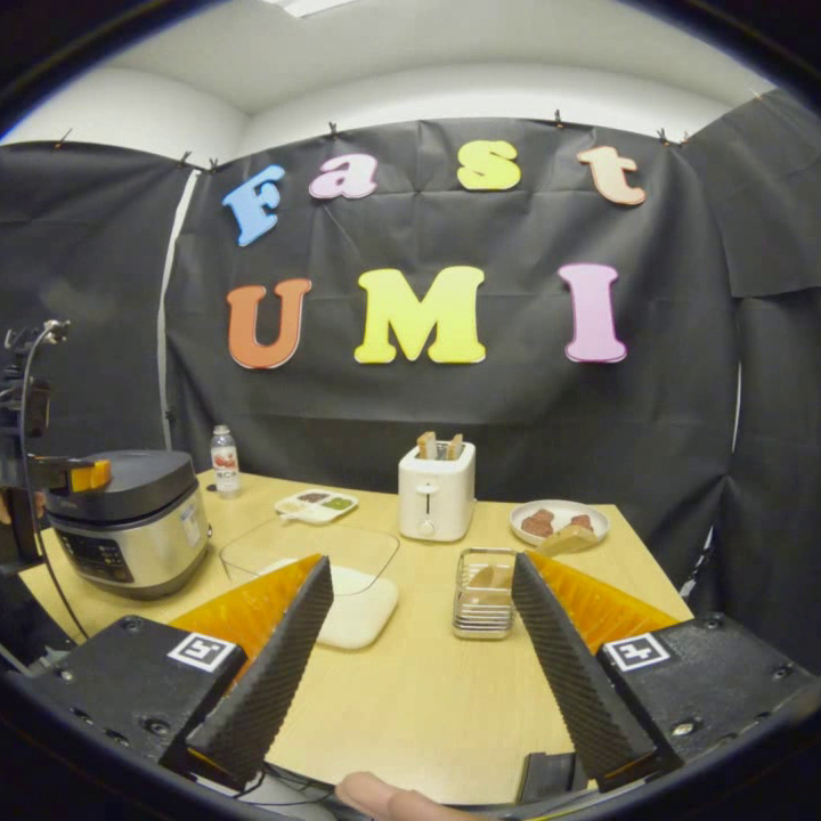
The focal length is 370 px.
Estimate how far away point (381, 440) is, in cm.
97.8
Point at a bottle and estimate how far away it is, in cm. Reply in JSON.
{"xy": [221, 456], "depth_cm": 76.6}
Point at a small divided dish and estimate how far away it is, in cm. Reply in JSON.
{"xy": [317, 502], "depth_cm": 79.4}
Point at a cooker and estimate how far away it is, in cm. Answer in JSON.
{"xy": [130, 525], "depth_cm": 32.7}
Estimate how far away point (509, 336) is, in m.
0.90
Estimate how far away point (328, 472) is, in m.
1.01
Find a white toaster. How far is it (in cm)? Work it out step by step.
Pixel: (432, 502)
Endpoints: (397, 486), (474, 488)
Size in pixels = √((474 − 397)² + (488 − 486)²) = 77 px
True size ≈ 13.8 cm
Distance = focal length × true size / size in pixels = 370 × 13.8 / 77 = 66.3 cm
